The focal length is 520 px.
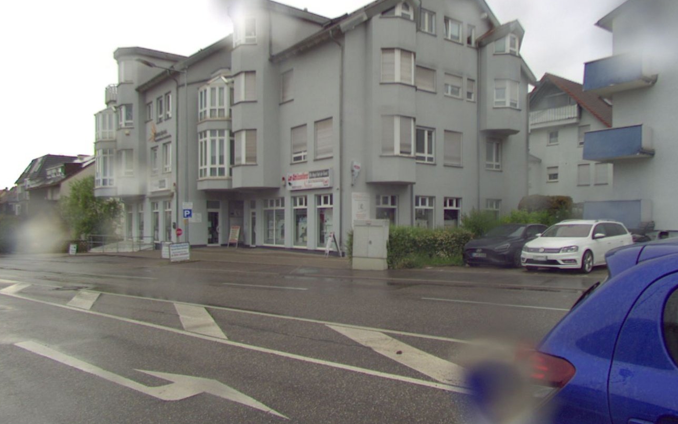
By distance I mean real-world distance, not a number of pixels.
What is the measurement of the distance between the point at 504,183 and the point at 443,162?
499 cm

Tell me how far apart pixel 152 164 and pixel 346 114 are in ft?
51.1

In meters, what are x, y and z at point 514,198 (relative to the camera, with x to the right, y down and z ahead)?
(9.88, -0.71, 29.48)

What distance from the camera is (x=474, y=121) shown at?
27.4 m

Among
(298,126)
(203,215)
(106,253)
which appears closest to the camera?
(298,126)

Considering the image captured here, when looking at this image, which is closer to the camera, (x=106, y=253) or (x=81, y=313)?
(x=81, y=313)

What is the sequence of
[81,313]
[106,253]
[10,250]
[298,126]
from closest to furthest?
1. [81,313]
2. [298,126]
3. [106,253]
4. [10,250]

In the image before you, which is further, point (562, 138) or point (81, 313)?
point (562, 138)

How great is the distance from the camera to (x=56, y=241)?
4450cm

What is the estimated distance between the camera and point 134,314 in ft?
30.3

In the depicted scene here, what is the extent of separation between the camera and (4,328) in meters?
8.01

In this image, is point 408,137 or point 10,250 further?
point 10,250

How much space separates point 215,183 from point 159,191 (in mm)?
5166

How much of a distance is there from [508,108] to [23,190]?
7417 centimetres

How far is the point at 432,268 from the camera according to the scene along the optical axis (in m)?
16.9

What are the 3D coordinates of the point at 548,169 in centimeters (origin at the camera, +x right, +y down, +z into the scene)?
(1605, -314, 4022)

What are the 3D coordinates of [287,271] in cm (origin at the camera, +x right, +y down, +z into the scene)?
(-174, 193, 1747)

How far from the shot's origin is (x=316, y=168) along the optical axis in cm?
2365

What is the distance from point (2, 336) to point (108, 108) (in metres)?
31.1

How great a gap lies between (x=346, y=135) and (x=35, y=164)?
69718 mm

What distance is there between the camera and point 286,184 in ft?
84.2

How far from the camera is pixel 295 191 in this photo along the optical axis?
24.9m

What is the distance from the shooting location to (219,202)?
29830 mm
